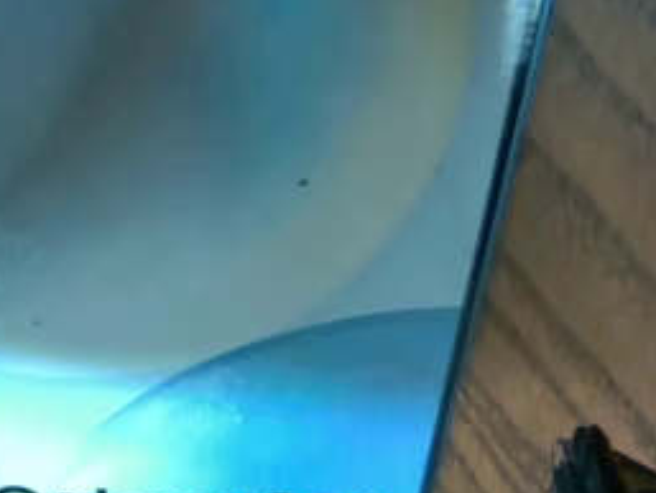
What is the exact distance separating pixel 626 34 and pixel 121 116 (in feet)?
0.212

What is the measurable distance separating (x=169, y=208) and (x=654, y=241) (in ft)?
0.235

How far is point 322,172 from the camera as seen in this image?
10.4cm

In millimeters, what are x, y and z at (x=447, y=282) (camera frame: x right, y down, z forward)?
(15, 5, 116)

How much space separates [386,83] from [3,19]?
0.045 meters

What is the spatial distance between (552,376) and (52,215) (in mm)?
85

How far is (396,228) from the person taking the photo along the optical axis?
11.0 cm

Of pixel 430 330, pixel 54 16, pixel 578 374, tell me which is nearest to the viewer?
pixel 54 16

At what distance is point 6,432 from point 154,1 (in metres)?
0.072

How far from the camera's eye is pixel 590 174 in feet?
0.402

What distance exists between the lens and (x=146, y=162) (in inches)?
3.96

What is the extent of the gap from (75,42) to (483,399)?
0.293 ft

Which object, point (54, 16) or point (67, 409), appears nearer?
point (54, 16)

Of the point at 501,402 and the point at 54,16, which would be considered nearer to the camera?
the point at 54,16

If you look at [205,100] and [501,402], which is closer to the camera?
[205,100]

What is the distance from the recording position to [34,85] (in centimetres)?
9.4

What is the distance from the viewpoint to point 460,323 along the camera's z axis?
0.394 ft

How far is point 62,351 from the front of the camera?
0.116 meters

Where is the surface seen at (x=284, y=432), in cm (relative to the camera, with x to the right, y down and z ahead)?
(-0.7, 2.8, 12.8)

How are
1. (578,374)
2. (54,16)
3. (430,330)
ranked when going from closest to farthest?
(54,16) < (430,330) < (578,374)

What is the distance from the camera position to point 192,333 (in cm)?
11.6

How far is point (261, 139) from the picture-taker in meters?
0.101

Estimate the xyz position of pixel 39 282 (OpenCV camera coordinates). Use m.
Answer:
(-0.039, 0.005, 0.109)
